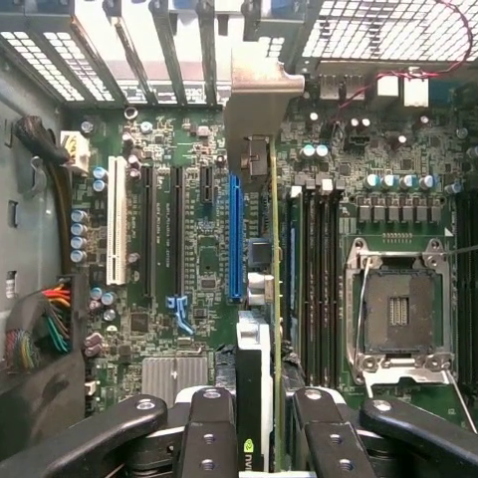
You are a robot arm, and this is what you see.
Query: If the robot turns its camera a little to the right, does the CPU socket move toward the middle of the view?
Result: yes
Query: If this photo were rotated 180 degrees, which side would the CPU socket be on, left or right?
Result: left
